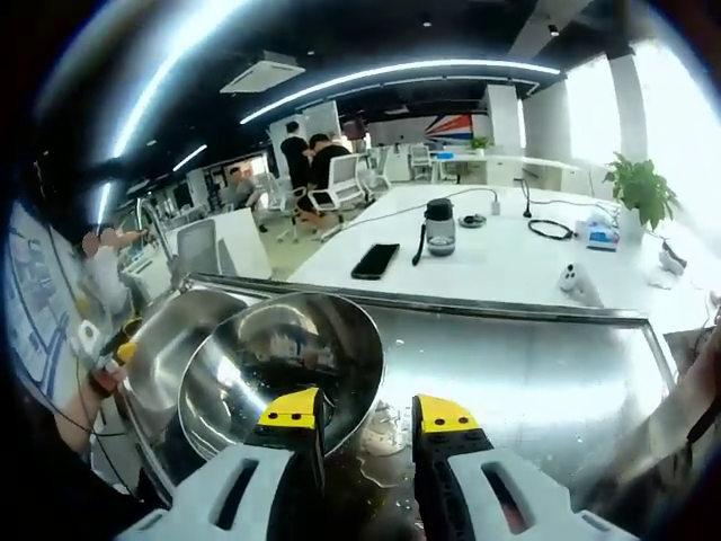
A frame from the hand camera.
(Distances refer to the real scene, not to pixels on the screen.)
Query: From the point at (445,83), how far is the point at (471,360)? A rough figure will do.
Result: Around 5.6 m.
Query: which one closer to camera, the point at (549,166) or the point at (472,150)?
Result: The point at (549,166).
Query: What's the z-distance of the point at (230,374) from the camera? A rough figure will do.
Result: Around 0.2 m.
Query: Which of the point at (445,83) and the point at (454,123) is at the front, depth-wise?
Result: The point at (445,83).
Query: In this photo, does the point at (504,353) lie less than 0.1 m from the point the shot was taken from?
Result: No.
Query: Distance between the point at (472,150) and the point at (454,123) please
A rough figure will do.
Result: Around 1.8 m.
